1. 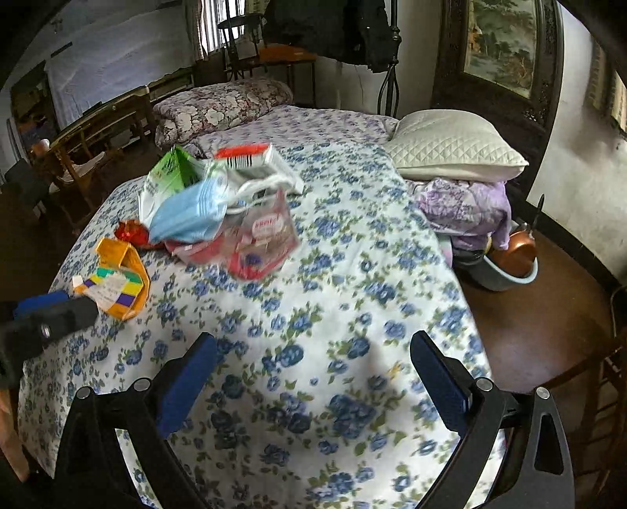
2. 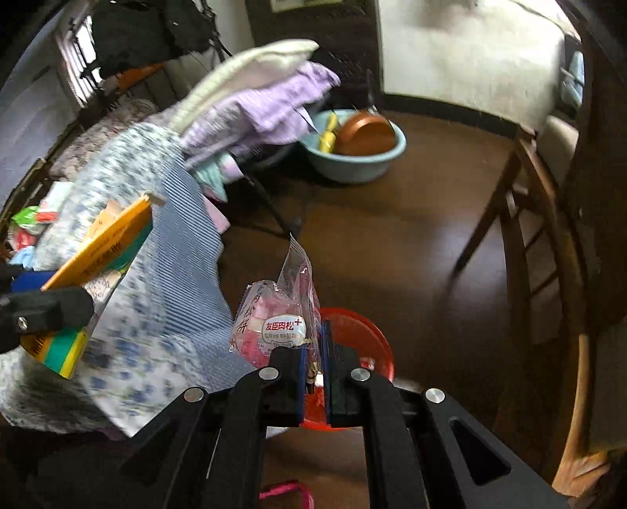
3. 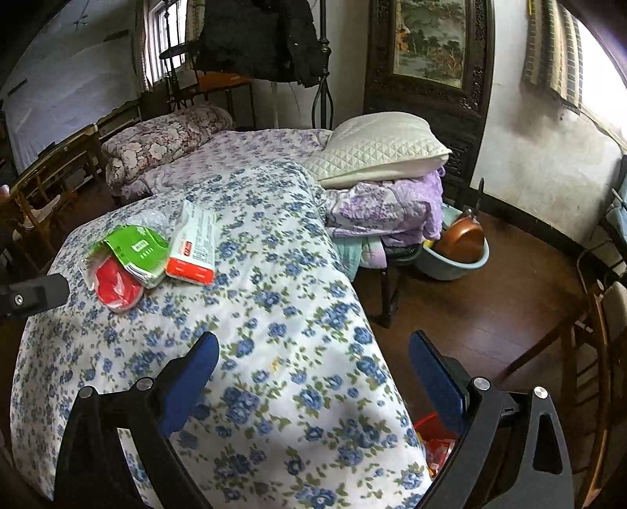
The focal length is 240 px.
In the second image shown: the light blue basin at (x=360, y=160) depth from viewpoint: 0.686 meters
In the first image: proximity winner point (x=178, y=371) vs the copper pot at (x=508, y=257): Point (x=178, y=371)
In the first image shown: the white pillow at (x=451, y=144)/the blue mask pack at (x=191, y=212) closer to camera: The blue mask pack
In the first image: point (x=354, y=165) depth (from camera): 0.295 meters
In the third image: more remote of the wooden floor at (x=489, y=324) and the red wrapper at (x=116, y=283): The wooden floor
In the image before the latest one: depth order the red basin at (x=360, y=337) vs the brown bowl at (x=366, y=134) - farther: The brown bowl
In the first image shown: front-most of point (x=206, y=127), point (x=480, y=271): Point (x=480, y=271)
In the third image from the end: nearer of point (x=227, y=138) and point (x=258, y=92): Point (x=227, y=138)
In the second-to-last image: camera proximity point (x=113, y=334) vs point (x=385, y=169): Point (x=113, y=334)
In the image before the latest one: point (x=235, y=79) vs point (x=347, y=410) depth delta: 0.321 meters
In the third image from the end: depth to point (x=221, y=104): 0.994 meters
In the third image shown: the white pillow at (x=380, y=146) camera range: 0.468 meters
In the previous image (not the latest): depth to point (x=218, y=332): 0.288 meters
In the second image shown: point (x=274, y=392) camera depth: 0.073 meters
